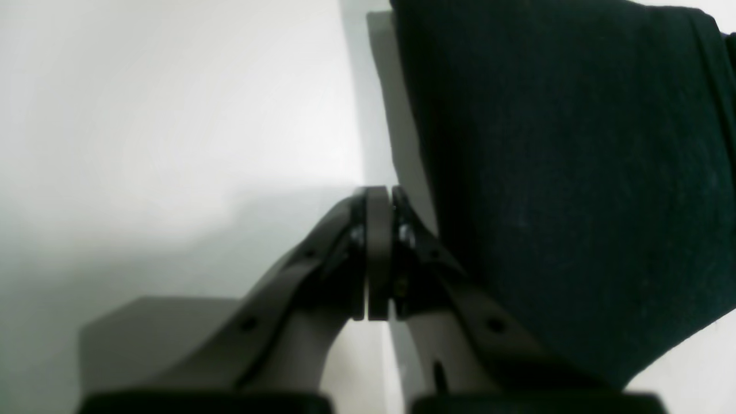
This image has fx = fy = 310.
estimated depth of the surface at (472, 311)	6.7 cm
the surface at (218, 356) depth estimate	5.6 cm
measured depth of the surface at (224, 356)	5.6 cm
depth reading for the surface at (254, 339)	5.9 cm
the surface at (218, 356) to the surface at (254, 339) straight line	0.7 cm
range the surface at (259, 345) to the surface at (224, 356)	0.6 cm
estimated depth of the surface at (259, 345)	5.8 cm
